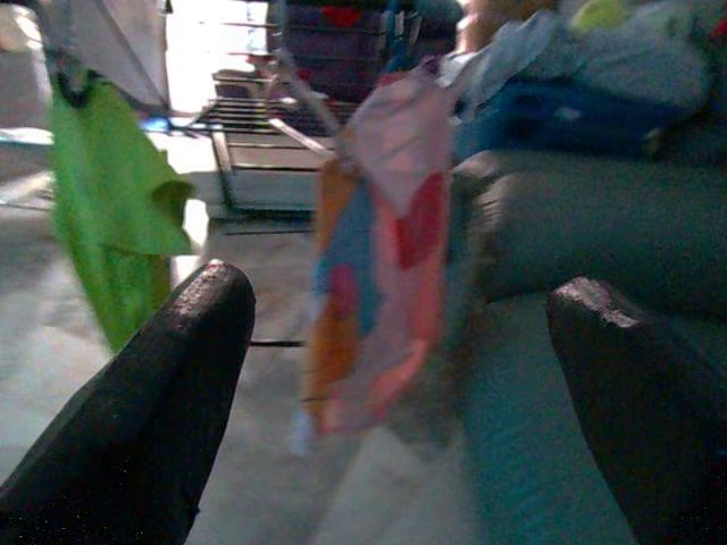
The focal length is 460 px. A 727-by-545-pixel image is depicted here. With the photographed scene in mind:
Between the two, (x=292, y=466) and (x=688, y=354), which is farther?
(x=292, y=466)

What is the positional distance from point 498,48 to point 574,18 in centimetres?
35.5

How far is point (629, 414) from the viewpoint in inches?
3.01

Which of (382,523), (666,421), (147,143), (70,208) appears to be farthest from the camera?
(382,523)

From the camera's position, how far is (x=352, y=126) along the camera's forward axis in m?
0.465

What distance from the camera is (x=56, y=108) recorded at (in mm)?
574

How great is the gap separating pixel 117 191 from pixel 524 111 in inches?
31.10

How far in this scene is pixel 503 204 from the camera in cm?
71.2

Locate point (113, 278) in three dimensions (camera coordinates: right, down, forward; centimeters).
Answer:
(-32.2, 1.4, 58.6)

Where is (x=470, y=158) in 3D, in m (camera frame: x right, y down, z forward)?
(0.217, -0.224, 0.947)

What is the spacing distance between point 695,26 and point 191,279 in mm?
1256

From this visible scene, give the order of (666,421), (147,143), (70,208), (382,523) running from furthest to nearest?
(382,523), (70,208), (147,143), (666,421)

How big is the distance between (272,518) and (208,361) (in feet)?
2.888

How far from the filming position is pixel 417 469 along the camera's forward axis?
2.998 ft

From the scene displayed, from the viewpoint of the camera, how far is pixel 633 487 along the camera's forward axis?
76mm

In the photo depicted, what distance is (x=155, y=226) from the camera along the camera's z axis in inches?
18.55

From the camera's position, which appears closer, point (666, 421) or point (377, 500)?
point (666, 421)

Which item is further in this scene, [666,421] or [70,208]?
[70,208]

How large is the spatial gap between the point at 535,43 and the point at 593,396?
97.0 centimetres

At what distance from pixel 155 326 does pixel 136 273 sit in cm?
53.6

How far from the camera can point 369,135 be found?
477 millimetres

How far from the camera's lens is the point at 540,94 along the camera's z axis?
3.059 feet

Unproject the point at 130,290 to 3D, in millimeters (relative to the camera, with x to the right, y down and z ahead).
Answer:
(-295, 28, 577)
